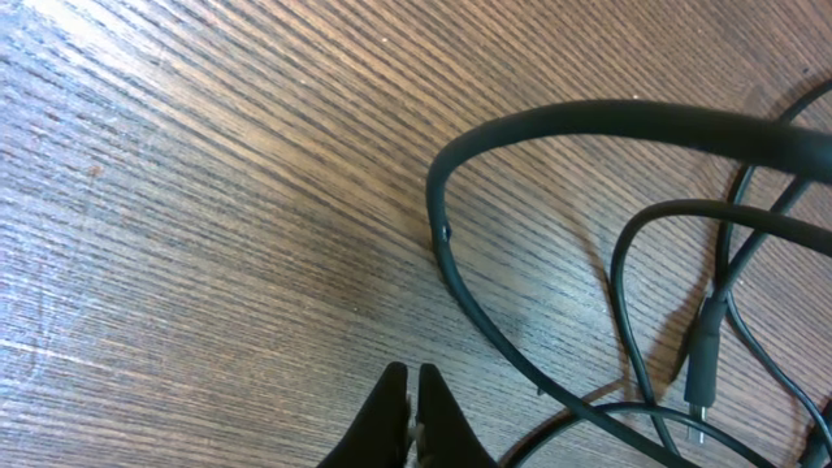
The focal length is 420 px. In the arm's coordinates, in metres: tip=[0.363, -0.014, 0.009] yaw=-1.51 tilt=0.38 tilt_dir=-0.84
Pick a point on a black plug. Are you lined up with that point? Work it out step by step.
Black plug: pixel (703, 345)
Where the gripper would land: (388, 339)
Error right in the image ≈ 0.117 m
Error up in the image ≈ -0.017 m
Image right, in the arm's axes = (cos(yaw), sin(yaw)) = (cos(-1.51), sin(-1.51)) = (0.061, -0.998)
Image up, in the arm's axes = (-sin(yaw), cos(yaw)) = (0.998, 0.061)
Move = error right × image right + error up × image up = 0.117 × (0.061, -0.998) + (-0.017) × (0.998, 0.061) = (-0.010, -0.118) m
Goal = tip + move = (0.363, -0.014) + (-0.010, -0.118) = (0.353, -0.132) m
Distance to move = √((-0.010)² + (-0.118)²) = 0.118 m
Lined up (within 0.02 m)? 0.118 ≥ 0.02, so no
